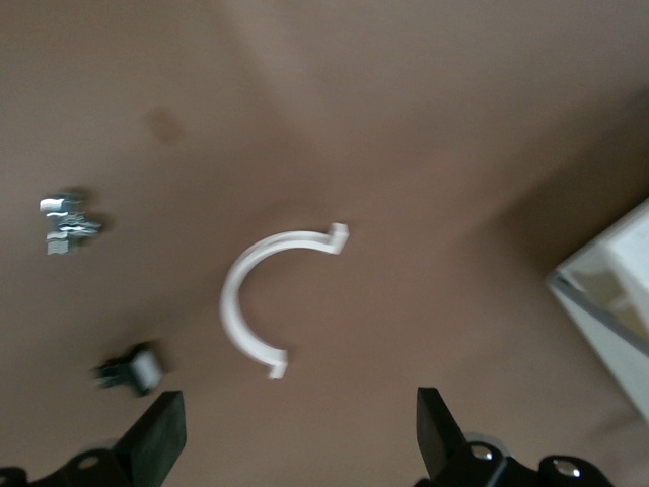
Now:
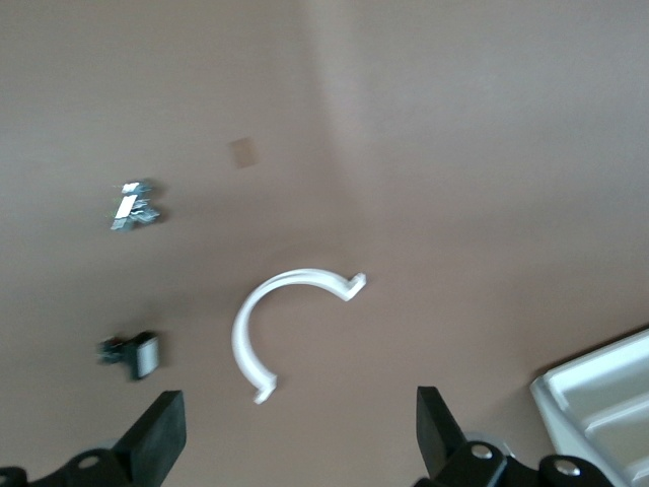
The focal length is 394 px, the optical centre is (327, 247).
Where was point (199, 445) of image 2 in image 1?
[231, 432]
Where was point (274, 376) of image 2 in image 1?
[283, 352]
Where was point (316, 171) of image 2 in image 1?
[256, 123]
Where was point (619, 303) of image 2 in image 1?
[624, 172]
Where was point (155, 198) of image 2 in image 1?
[89, 208]
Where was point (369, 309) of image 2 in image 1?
[360, 255]
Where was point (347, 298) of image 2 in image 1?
[335, 250]
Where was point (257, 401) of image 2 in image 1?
[272, 380]
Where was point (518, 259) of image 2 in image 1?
[507, 156]
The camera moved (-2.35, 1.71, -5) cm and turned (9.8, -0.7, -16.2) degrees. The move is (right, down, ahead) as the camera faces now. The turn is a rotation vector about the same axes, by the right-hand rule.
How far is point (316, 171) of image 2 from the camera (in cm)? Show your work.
In image 1: (256, 123)
Lens distortion: small
With the camera's turn undone = (256, 123) rotated by (-9.8, 0.7, 16.2) degrees = (290, 180)
Parallax in x = 290 − 316 = -26 px
Pixels from centre = 290 − 327 = -37 px
Depth = (focal length × move right − pixels from centre × move ahead) ÷ parallax = (394 × (-2.35) − (-37) × (-5)) ÷ (-26) = (-925.9 − 185) ÷ (-26) = -1110.9 ÷ (-26) = 42.7 cm
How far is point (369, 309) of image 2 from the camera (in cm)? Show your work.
In image 1: (360, 255)
Lens distortion: small
With the camera's turn undone = (360, 255) rotated by (-9.8, 0.7, 16.2) degrees = (352, 332)
Parallax in y = 332 − 309 = 23 px
Pixels from centre = 332 − 247 = 85 px
Depth = (focal length × move down − pixels from centre × move ahead) ÷ parallax = (394 × 1.71 − 85 × (-5)) ÷ 23 = (673.74 − (-425)) ÷ 23 = 1098.74 ÷ 23 = 47.8 cm
